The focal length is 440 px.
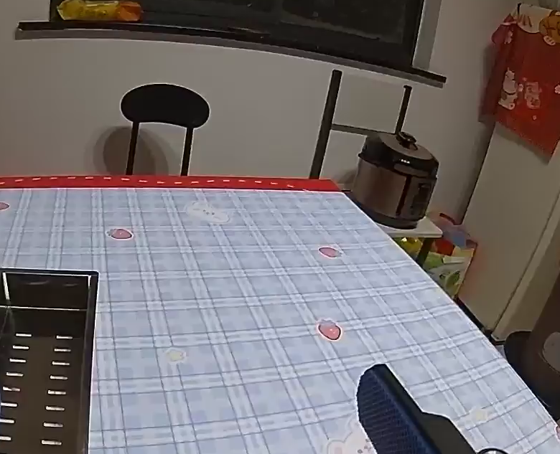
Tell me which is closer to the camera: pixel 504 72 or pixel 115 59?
pixel 115 59

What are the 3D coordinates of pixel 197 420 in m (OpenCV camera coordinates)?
(-0.058, 0.148, 0.311)

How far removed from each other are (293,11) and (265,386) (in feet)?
4.79

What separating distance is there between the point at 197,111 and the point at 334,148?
2.193ft

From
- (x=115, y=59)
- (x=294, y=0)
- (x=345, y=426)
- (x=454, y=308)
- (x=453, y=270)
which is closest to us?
(x=345, y=426)

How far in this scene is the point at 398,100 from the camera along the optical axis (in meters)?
1.68

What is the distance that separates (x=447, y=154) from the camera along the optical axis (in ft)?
6.31

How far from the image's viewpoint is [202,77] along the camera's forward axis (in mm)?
1350

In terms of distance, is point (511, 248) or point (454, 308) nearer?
point (454, 308)

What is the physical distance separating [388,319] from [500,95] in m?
1.65

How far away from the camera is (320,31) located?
5.134 feet

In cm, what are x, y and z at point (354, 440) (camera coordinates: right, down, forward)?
(6.8, 16.9, 32.6)

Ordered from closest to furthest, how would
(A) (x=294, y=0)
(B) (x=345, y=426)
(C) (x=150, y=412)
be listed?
(C) (x=150, y=412), (B) (x=345, y=426), (A) (x=294, y=0)

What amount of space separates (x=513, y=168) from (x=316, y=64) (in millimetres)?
927

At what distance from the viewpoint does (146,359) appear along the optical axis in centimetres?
35.2

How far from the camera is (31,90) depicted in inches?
44.91

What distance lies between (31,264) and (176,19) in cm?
114.4

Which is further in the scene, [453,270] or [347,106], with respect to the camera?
[453,270]

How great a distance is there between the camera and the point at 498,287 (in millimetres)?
1732

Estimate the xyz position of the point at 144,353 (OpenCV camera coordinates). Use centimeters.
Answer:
(-11.4, 11.0, 35.6)

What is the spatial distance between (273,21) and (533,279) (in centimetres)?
138.7

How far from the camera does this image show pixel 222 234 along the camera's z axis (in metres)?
0.57

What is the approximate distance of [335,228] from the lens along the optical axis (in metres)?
0.65
